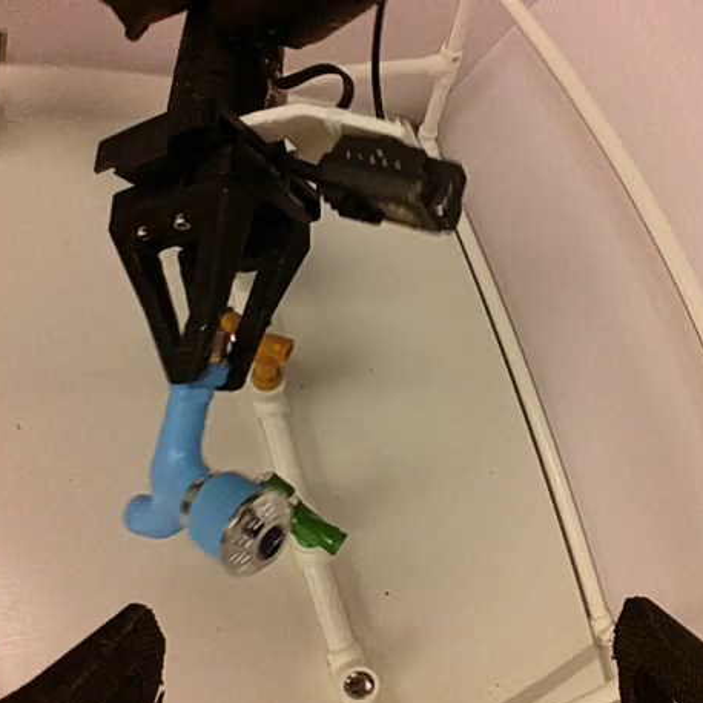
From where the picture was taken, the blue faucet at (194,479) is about 20.1cm away.
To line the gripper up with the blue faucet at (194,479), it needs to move 8.1cm to the left.
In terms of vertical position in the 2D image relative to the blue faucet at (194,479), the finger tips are further down.
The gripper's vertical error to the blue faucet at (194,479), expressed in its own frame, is 4.2cm down.
